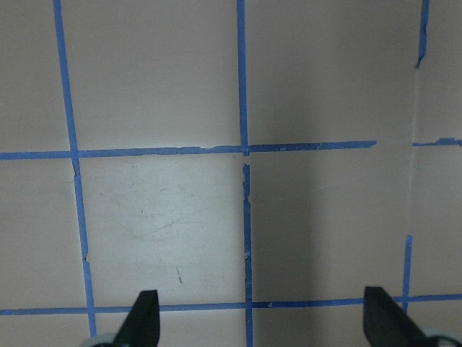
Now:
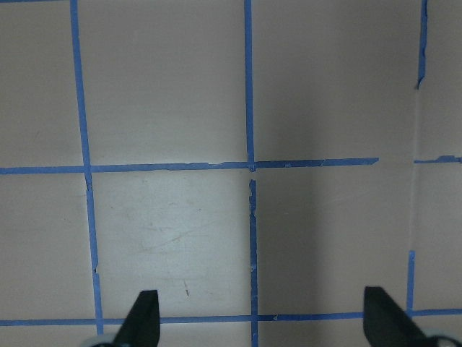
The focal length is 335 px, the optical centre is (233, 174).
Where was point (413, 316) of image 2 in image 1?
[410, 304]
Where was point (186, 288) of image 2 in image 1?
[179, 276]
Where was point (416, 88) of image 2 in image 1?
[417, 67]
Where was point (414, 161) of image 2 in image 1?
[413, 144]
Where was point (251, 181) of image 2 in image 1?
[245, 165]
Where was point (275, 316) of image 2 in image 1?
[269, 304]
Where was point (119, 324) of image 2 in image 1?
[111, 313]
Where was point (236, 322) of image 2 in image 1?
[230, 309]
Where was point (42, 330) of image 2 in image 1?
[32, 319]
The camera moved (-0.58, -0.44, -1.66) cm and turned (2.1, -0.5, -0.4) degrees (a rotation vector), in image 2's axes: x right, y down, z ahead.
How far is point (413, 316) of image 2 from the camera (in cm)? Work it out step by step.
Match in image 1: (410, 304)
Lens distortion: small
Without the rotation = (410, 304) rotated by (-2.1, 0.5, 0.4) degrees = (416, 320)
Shift in y = 320 − 316 = 4 px, too small to triangulate
Estimated depth ≈ 52.2 cm
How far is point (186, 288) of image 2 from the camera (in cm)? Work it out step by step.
Match in image 1: (179, 276)
Lens distortion: small
Without the rotation = (179, 276) rotated by (-2.1, 0.5, 0.4) degrees = (181, 289)
Shift in x = 181 − 186 = -5 px, too small to triangulate
Estimated depth ≈ 51.4 cm
